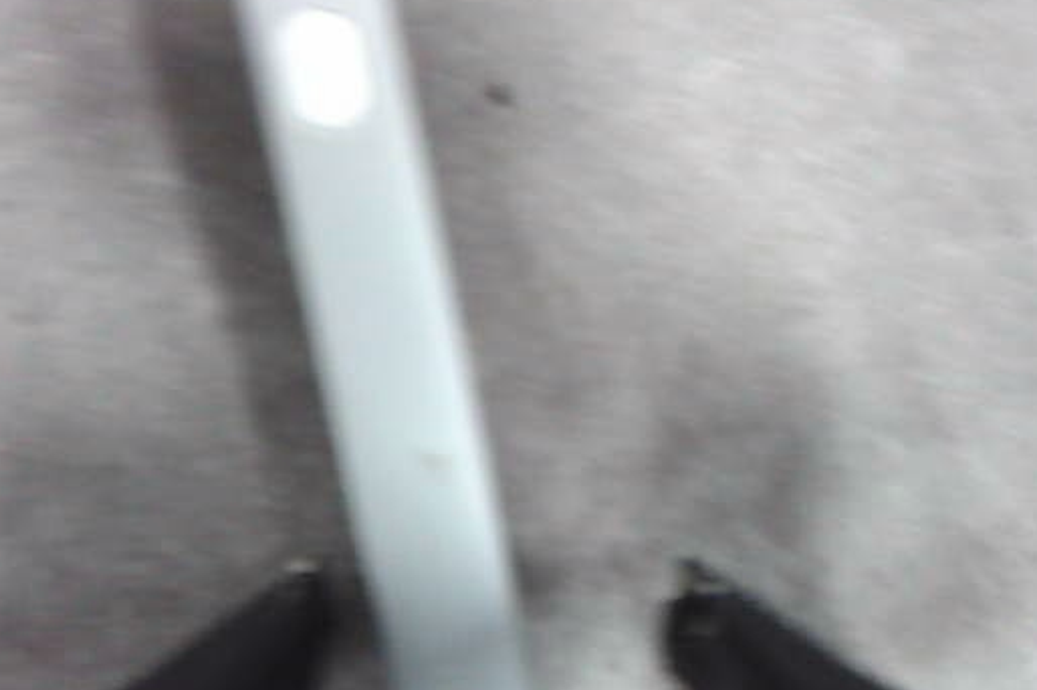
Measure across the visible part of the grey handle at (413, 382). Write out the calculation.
Real size ≈ 1.8 cm
Opposite edges: (325, 402), (470, 370)
Apparent size = √((470 - 325)² + (402 - 370)²) = 148 px
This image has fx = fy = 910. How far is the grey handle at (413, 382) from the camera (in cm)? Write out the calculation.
Depth = focal length · real size / apparent size = 910 · 1.8 / 148 = 11.1 cm
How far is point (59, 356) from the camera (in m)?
0.14
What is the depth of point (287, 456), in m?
0.14
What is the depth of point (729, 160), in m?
0.15
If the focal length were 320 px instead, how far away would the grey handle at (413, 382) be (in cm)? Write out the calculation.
Depth = focal length · real size / apparent size = 320 · 1.8 / 148 = 3.9 cm
